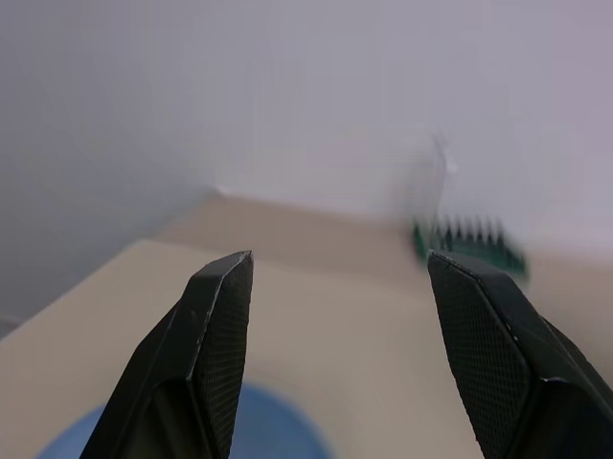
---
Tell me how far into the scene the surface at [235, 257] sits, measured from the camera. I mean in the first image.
9.5 centimeters

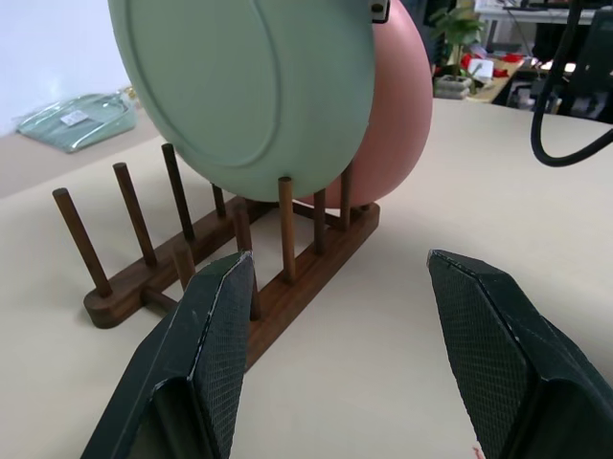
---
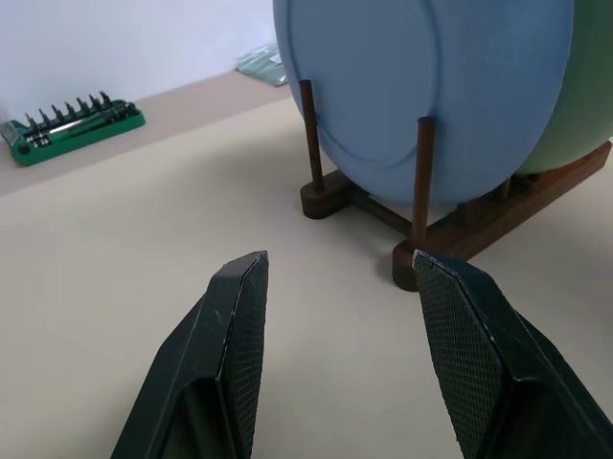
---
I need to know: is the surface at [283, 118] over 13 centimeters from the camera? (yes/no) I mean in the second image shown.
Yes

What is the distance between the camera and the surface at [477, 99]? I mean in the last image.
15.4 centimeters

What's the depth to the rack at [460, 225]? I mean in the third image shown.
22.9 centimeters

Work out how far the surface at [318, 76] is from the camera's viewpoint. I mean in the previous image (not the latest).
17.8 centimeters

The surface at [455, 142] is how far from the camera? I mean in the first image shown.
57.2 centimeters

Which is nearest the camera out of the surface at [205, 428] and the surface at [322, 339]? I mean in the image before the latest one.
The surface at [205, 428]

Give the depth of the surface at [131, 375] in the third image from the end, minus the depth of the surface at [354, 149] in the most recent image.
-17.4 centimeters

